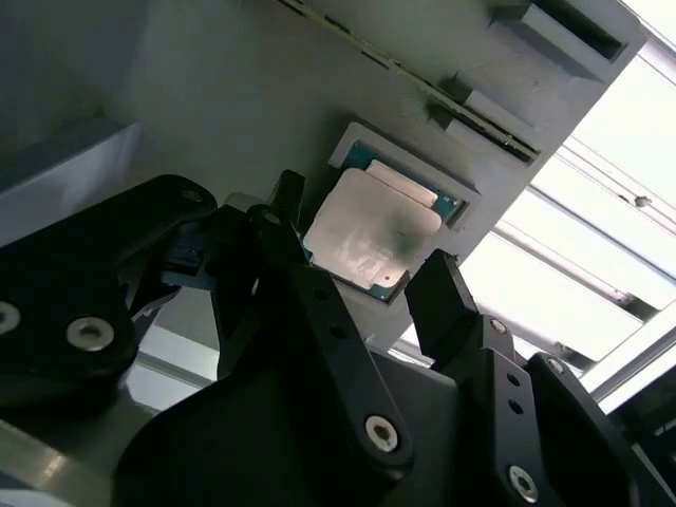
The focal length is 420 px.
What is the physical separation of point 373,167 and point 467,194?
37 mm

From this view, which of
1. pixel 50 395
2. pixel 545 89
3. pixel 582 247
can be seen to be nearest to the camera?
pixel 50 395

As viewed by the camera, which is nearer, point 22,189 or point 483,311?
point 22,189

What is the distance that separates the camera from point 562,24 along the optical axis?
0.400ft

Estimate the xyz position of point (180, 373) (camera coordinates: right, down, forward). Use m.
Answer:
(-0.086, 0.067, 0.229)

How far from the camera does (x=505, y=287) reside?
0.644ft

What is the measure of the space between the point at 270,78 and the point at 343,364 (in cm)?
11.3

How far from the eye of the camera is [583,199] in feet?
0.573

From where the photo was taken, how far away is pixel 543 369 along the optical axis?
0.349 ft

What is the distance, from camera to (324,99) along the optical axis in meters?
0.150

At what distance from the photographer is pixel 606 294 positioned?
0.655ft

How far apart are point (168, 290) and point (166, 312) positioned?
11.1 cm

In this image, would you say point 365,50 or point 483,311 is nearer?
point 365,50

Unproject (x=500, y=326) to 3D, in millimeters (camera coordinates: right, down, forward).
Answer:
(47, 22, 120)

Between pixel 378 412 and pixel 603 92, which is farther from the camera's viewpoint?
pixel 603 92

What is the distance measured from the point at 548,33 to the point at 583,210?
8.7cm

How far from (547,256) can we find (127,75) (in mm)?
187

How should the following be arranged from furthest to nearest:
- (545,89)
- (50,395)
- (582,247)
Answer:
(582,247), (545,89), (50,395)

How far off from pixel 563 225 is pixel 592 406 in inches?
4.00

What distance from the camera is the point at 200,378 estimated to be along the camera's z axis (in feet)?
0.755

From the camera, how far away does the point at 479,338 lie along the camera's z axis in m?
0.109

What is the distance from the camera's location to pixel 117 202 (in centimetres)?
8.9

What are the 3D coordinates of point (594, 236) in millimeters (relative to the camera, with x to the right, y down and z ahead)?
(114, -7, 183)
